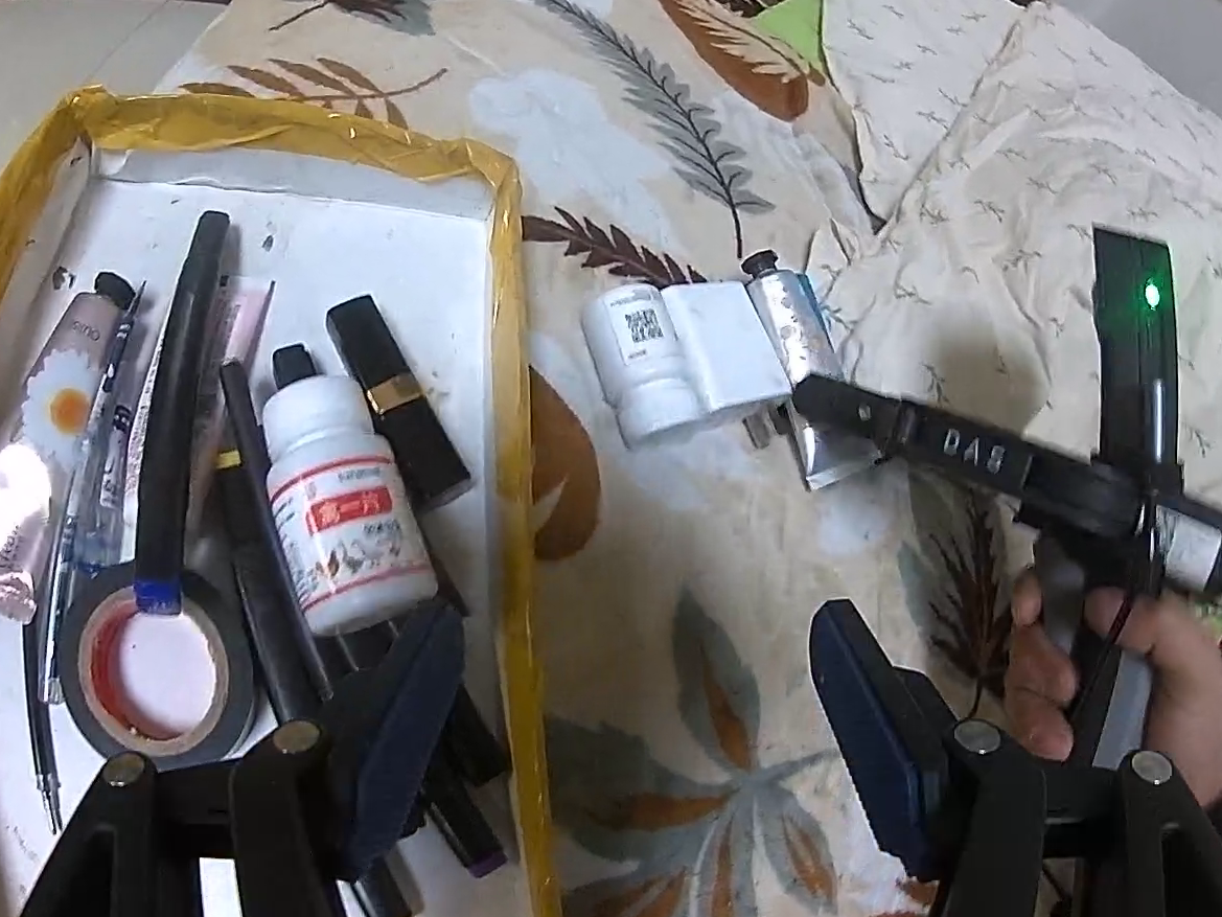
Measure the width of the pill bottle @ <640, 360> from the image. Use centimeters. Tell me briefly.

For the pill bottle @ <640, 360>, the width is 3.2 cm.

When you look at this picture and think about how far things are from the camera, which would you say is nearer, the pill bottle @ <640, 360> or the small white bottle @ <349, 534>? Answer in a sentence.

Checking the pill bottle @ <640, 360> against the small white bottle @ <349, 534>, the one with less depth is the small white bottle.

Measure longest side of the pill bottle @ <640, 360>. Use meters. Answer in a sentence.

At full length, the pill bottle @ <640, 360> measures close to 0.057 m.

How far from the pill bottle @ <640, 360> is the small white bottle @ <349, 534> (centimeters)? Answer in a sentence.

The distance of the small white bottle @ <349, 534> from the pill bottle @ <640, 360> is about 12.5 cm.

